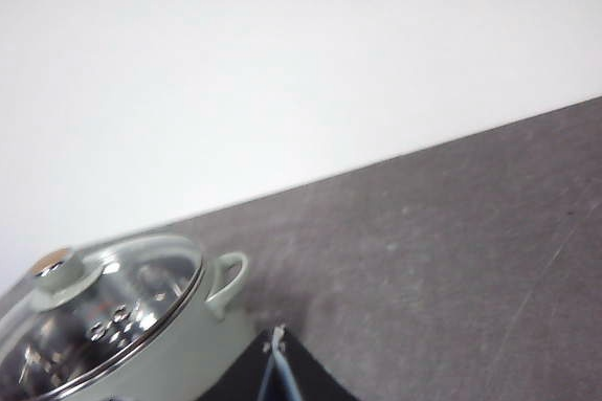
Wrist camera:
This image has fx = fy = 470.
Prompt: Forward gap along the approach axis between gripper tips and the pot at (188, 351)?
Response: Approx. 205 millimetres.

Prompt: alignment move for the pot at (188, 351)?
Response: Left 68 millimetres / down 139 millimetres.

